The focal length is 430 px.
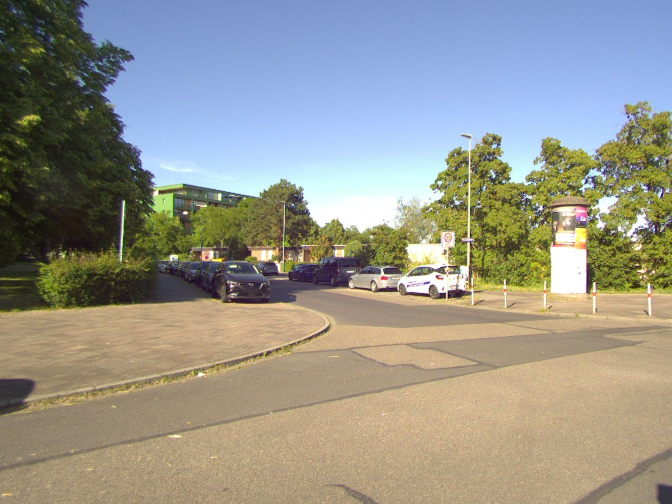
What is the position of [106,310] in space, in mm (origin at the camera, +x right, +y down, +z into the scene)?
(-5885, 1449, 10973)

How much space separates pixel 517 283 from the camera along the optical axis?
23.7 metres

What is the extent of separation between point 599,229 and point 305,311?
18287mm

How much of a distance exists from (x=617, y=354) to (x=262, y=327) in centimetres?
642

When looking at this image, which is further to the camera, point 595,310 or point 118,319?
point 595,310

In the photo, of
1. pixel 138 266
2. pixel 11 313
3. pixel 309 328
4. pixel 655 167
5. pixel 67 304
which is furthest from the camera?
pixel 655 167

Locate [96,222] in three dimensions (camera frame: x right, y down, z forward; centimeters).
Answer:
(-812, -97, 1454)

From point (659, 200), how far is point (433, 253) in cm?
1390

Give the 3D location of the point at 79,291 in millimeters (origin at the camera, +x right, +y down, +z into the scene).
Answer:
(-7288, 1086, 12158)

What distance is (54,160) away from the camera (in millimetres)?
14178

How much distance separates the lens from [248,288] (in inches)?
617

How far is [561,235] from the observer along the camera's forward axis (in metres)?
18.1

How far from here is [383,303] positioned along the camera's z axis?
15481 mm

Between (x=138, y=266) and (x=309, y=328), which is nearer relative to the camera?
(x=309, y=328)

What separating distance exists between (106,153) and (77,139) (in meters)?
1.61

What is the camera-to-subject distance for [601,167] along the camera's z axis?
26.0 metres

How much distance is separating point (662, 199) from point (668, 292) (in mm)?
5122

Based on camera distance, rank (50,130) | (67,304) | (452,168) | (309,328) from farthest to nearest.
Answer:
(452,168) > (50,130) > (67,304) > (309,328)

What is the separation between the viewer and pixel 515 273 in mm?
25293

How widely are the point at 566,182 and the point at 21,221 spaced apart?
27.9 m

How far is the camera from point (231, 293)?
15.5 m

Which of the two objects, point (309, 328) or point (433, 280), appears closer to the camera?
point (309, 328)

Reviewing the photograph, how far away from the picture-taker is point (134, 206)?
15.4 metres
